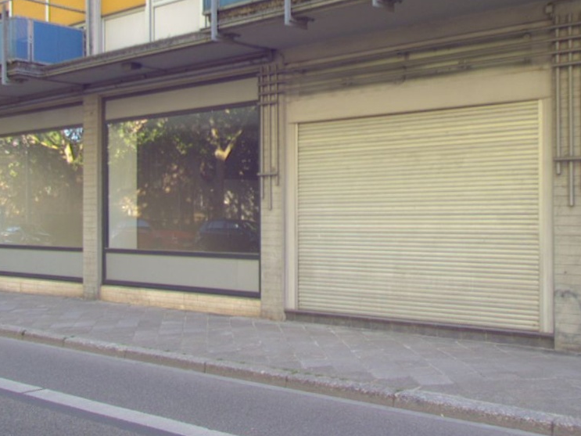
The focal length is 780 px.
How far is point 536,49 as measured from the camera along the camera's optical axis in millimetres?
8407

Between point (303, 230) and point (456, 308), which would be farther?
point (303, 230)

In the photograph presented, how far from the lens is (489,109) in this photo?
876 centimetres

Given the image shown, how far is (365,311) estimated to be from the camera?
975cm

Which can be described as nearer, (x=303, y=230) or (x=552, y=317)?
(x=552, y=317)

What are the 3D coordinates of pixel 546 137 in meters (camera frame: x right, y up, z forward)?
(2.67, 0.83, 8.33)

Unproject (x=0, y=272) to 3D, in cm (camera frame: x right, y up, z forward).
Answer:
(-564, -102, 1486)

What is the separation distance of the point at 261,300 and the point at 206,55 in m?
3.36

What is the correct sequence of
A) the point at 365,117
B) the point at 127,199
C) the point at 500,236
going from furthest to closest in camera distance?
the point at 127,199 → the point at 365,117 → the point at 500,236

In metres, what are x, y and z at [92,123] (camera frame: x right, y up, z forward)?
(-3.35, 1.56, 13.00)

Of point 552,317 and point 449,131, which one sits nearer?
point 552,317

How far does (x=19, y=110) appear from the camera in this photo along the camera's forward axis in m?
14.5

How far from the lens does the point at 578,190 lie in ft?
26.3

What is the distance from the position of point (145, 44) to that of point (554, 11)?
543 cm

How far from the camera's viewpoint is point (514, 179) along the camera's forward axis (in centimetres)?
859

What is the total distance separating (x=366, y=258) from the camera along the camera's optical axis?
975 cm

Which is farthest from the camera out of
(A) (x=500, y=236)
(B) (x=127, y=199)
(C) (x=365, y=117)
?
(B) (x=127, y=199)

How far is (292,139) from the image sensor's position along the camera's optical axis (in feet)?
34.2

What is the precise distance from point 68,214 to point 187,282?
21.3ft

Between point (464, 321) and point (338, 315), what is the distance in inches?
65.2

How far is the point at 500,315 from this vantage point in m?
8.67

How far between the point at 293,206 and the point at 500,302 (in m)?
3.04

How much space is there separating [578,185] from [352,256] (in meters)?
2.92
